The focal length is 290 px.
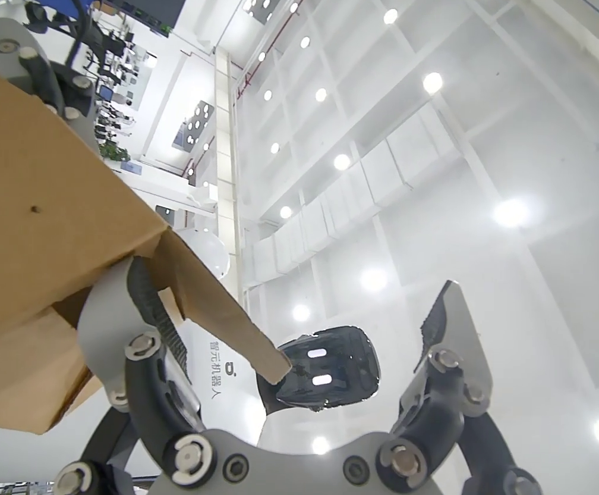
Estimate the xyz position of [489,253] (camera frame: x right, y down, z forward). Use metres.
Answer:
(2.677, 0.084, 3.993)

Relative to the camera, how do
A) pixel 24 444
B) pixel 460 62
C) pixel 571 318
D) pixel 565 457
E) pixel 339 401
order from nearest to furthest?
pixel 24 444, pixel 339 401, pixel 565 457, pixel 571 318, pixel 460 62

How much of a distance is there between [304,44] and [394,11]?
202.5 cm

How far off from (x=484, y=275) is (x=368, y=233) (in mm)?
2146

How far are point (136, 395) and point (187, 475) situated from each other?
27mm

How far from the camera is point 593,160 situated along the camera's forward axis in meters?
3.306

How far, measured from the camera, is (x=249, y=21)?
270.01 inches

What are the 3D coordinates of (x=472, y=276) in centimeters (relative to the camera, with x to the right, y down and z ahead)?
(249.2, 41.9, 405.9)

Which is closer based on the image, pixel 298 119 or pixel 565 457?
pixel 565 457

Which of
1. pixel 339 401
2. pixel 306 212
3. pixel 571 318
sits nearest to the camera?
pixel 339 401

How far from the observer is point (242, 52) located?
7264 mm

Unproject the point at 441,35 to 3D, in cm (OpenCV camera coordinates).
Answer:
(236.3, -354.0, 485.1)

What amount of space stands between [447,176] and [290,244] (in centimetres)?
338.4

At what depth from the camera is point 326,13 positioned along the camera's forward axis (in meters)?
6.329

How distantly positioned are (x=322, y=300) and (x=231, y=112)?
5190 millimetres

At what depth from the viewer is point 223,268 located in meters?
0.581

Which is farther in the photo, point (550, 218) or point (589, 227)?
point (550, 218)

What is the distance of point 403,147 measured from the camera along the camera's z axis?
513.0 centimetres

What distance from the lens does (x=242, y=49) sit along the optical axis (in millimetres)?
7209

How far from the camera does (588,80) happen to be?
3.390 m

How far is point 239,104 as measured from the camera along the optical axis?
771.5 cm

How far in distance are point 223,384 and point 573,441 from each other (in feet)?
13.330

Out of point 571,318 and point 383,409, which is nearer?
point 571,318
